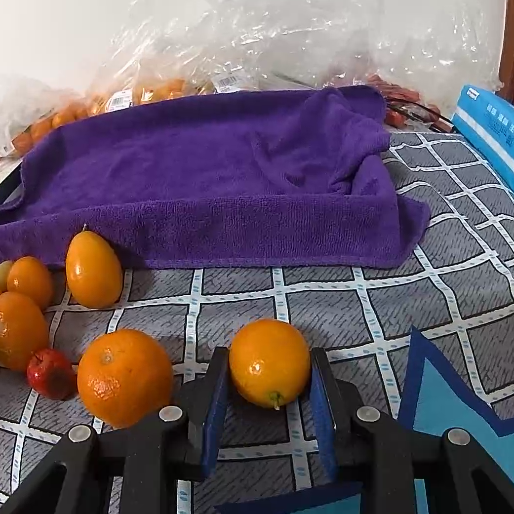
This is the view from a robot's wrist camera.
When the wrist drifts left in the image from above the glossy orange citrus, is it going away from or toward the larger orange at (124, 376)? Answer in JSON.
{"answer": "toward"}
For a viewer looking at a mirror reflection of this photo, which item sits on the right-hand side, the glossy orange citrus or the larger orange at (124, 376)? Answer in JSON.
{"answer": "the larger orange"}
